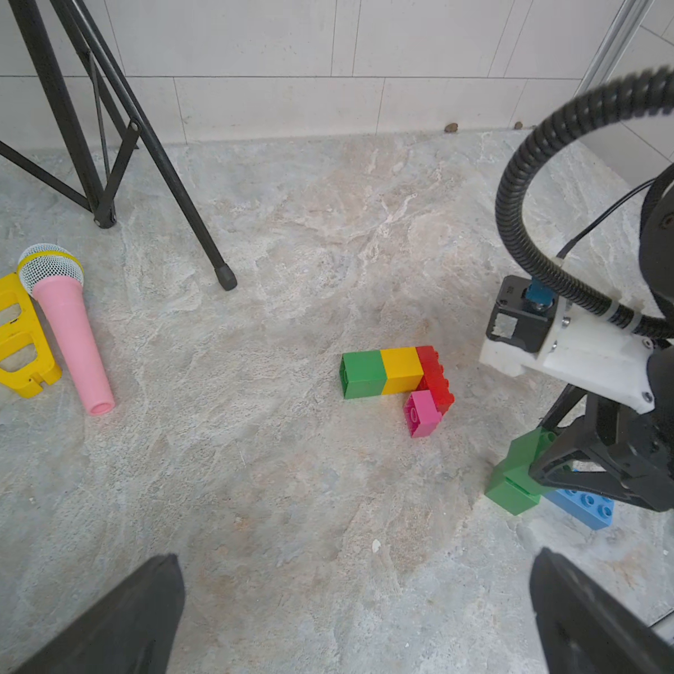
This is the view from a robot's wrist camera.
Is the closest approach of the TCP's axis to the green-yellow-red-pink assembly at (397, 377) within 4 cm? no
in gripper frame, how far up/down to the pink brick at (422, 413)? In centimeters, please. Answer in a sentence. The TCP, moving up or down in the end effector's frame to center on the pink brick at (422, 413), needs to go 10.9 cm down.
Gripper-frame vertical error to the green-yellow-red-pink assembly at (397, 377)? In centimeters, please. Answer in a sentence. The up/down move of the end effector in its own frame that lines it up with the green-yellow-red-pink assembly at (397, 377) is 9.0 cm down.
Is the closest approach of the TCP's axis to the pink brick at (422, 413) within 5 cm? no
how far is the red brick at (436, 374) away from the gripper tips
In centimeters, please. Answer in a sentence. Distance from the claw tips to the red brick at (436, 374) is estimated at 27.9 cm.
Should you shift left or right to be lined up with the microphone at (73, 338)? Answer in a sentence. The side of the gripper that the microphone at (73, 338) is on is the left.
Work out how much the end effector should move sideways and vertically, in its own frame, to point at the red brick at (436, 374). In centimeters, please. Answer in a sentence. The sideways and vertical offset from the gripper's axis to the red brick at (436, 374) is 7.6 cm right and 9.2 cm down.
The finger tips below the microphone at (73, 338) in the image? Yes.
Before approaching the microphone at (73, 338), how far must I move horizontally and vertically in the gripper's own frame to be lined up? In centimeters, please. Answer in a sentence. The alignment correction needed for the microphone at (73, 338) in gripper coordinates is 25.0 cm left and 5.0 cm down.
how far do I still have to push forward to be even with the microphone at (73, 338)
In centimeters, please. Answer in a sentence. Moving straight along its axis, the tool tip reaches the level of the microphone at (73, 338) after 24.0 cm.
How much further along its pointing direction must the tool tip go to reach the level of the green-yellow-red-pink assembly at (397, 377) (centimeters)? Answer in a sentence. The green-yellow-red-pink assembly at (397, 377) lies ahead of the gripper tips, along the gripper axis, by 24.5 cm.
